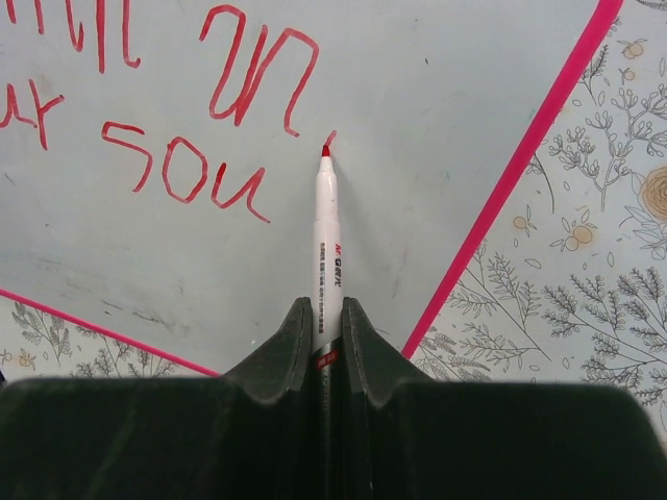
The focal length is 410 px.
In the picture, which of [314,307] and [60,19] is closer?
[314,307]

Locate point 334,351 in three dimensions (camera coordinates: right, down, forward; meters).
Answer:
(0.000, 0.027, 0.115)

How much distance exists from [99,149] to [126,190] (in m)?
0.021

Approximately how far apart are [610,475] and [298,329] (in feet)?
0.276

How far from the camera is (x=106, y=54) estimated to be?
15.9 cm

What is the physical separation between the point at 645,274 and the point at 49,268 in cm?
38.5

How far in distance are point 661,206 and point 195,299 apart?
1.018 ft

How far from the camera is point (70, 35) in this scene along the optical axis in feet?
0.519

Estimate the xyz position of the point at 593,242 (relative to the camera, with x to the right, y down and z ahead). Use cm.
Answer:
(17.8, -0.8, 27.7)

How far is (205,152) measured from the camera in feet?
0.567

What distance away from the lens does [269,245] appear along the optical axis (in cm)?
19.3

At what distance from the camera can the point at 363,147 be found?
154mm

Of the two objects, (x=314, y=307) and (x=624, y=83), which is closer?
(x=314, y=307)

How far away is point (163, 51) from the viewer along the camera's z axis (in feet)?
0.498

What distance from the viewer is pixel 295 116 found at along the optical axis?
153 millimetres

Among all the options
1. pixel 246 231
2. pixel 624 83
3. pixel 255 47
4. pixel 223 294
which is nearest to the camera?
pixel 255 47

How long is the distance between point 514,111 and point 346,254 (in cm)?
8.8

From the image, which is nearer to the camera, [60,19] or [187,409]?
[187,409]

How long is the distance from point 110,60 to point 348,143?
0.100 m

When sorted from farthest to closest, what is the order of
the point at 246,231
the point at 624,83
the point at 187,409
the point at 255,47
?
the point at 624,83, the point at 246,231, the point at 255,47, the point at 187,409

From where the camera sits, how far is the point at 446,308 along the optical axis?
281 mm

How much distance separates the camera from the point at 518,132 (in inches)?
5.39

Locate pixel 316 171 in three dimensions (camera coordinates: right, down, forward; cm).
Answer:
(-0.7, -3.3, 16.4)
